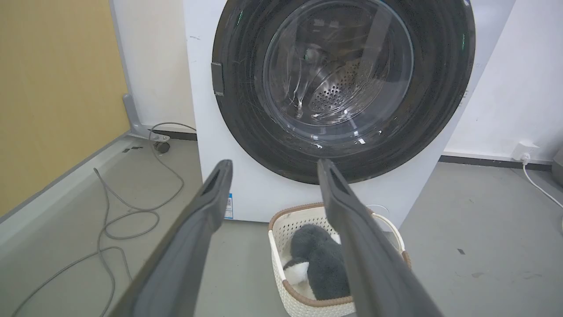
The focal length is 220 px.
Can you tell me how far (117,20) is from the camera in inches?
33.93

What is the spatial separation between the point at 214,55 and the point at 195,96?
0.108 m

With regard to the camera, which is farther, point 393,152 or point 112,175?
point 112,175

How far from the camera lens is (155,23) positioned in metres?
0.867

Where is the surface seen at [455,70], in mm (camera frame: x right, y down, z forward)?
(326, -153, 381)

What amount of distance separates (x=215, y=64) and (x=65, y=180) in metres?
0.778

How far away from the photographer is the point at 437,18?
0.342 m

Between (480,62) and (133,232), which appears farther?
(133,232)

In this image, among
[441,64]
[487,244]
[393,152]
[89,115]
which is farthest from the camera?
[89,115]

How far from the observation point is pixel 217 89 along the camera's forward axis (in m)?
0.426

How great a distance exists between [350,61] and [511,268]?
0.805 m

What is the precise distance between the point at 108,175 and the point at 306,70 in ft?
2.942

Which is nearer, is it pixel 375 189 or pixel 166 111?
pixel 375 189

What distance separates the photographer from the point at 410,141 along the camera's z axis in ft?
1.528

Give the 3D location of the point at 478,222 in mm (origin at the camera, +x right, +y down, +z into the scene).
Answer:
(752, 256, 772)

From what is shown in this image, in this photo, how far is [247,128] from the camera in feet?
1.562

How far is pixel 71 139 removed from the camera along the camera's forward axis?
2.469 ft

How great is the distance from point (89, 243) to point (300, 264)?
2.000ft

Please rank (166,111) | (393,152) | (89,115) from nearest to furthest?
(393,152)
(89,115)
(166,111)

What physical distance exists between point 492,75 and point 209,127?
3.885 ft

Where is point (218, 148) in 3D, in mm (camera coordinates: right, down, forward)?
(-149, -14, 539)

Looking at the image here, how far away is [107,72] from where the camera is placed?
0.860 m

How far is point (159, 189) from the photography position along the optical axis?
32.29 inches
